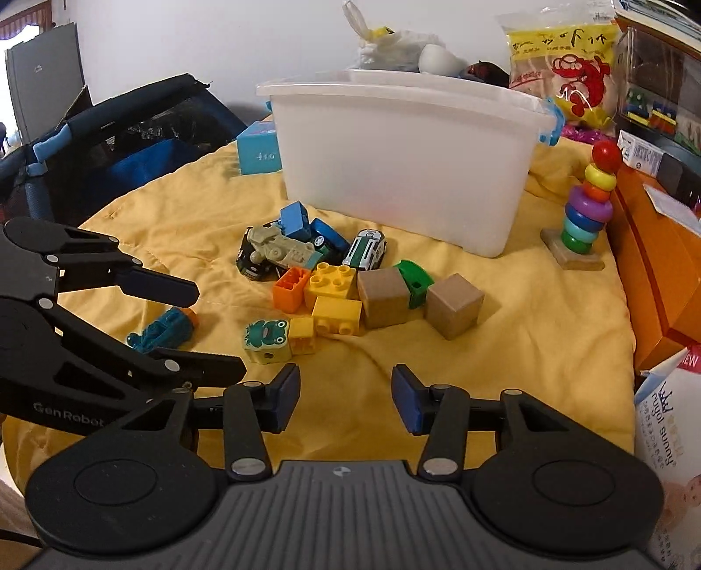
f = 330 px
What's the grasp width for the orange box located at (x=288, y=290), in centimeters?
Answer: 2.2 cm
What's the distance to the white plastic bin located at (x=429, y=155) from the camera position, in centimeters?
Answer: 24.4 cm
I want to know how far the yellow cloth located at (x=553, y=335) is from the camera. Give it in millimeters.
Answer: 207 mm
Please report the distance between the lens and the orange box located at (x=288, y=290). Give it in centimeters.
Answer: 22.2 cm
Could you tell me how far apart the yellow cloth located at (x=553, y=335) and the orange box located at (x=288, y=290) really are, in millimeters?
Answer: 197 mm
